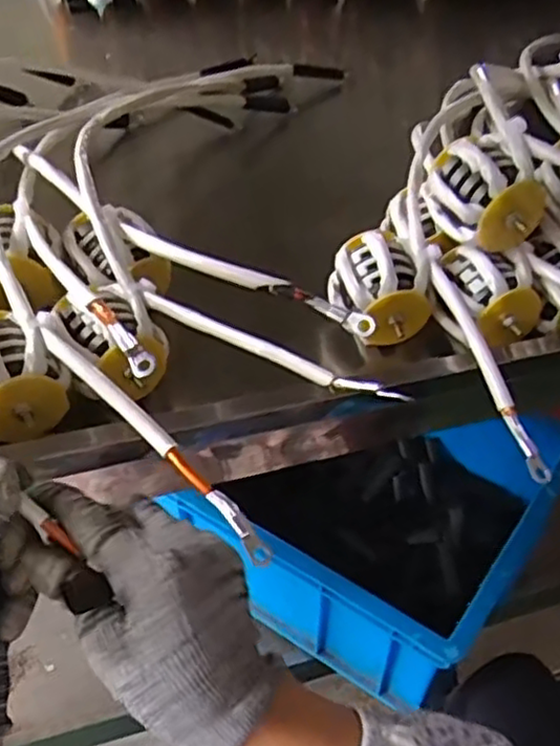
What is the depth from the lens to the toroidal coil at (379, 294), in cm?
43.5
